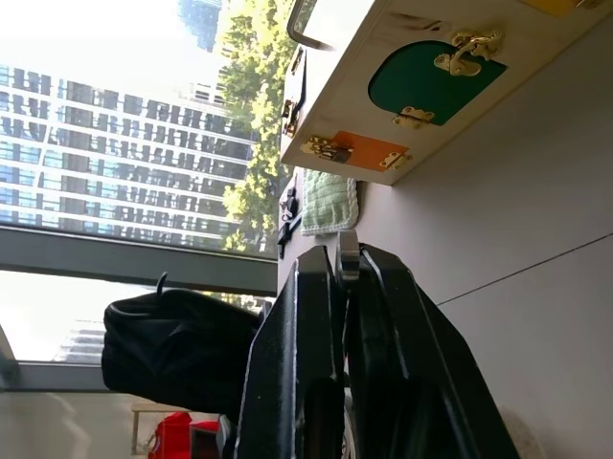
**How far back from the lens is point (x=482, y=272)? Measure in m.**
~0.282 meters

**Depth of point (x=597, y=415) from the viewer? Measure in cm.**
~19.7 centimeters

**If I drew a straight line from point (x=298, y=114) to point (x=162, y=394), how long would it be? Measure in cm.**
~72.9 centimeters

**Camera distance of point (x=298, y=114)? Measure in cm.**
~33.5 centimeters

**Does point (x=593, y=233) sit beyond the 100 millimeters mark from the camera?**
Yes

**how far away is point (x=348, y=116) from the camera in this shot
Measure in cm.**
~30.3 centimeters

